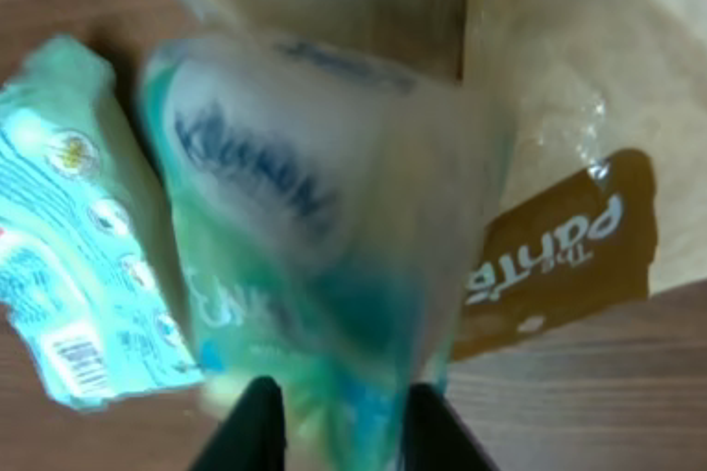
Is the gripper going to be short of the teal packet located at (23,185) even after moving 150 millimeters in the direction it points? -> no
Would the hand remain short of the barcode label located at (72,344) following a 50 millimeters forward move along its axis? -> yes
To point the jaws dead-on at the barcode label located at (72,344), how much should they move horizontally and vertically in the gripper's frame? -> 93 millimeters to the left; 53 millimeters down
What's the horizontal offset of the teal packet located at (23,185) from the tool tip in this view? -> 87 millimeters to the left
